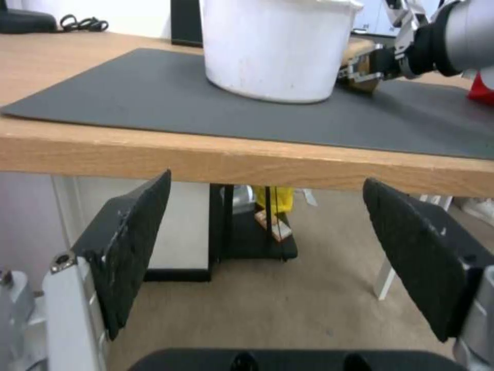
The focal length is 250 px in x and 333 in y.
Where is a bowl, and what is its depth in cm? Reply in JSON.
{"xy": [278, 47], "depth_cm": 28.7}
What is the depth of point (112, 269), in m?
0.080
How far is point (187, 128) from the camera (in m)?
0.237
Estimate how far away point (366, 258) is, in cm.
136.6
